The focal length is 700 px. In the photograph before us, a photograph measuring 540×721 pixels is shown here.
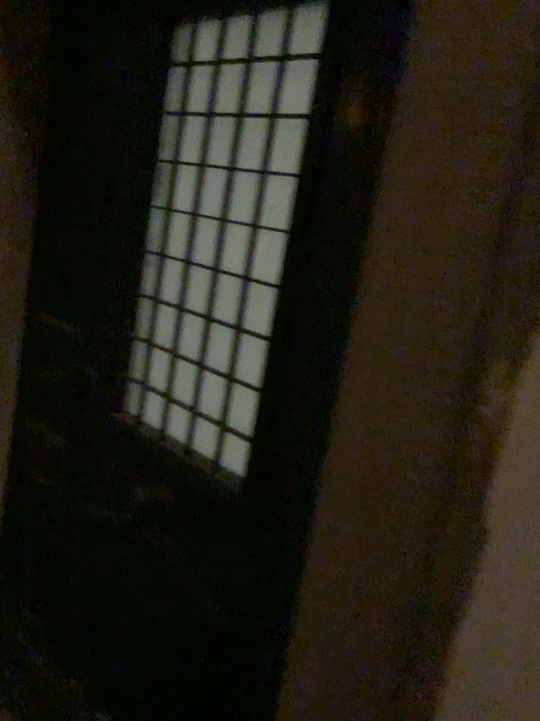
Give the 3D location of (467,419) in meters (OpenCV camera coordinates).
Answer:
(0.17, 0.05, 0.61)

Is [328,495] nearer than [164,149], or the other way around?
[328,495]

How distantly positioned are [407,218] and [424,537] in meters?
0.31

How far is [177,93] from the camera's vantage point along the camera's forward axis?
1.51m

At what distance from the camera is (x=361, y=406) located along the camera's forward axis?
72 centimetres

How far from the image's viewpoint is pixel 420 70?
673 mm

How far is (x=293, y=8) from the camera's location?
1219mm

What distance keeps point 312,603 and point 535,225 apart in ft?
1.55

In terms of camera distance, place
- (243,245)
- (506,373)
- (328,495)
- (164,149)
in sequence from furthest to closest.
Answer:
(164,149) → (243,245) → (328,495) → (506,373)

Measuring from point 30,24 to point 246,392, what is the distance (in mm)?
1043

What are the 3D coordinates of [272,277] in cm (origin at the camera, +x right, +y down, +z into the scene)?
(1, -15, 127)

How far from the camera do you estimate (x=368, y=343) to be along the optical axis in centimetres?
73

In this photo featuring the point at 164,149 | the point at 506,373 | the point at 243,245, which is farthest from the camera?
the point at 164,149

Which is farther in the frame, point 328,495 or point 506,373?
point 328,495

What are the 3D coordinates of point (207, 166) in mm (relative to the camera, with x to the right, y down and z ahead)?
(-131, -404, 1454)

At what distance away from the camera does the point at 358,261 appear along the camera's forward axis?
1.08 m

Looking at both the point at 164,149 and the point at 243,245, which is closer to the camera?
the point at 243,245

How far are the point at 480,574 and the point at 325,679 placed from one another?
0.27 m

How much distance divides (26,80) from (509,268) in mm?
1453

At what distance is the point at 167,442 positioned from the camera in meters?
1.50

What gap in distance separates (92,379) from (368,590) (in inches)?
44.1

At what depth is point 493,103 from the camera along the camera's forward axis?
0.62 m

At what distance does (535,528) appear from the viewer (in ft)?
1.88
